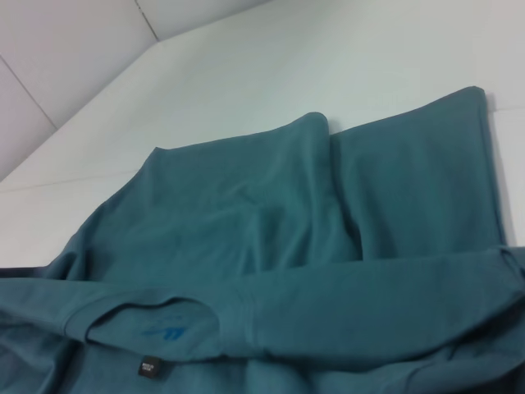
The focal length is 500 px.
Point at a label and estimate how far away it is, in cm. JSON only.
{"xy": [148, 368], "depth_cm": 36.9}
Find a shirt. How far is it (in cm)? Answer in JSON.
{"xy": [271, 238], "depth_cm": 43.0}
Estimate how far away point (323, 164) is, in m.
0.479
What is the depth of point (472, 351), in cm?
27.1
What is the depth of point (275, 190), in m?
0.486
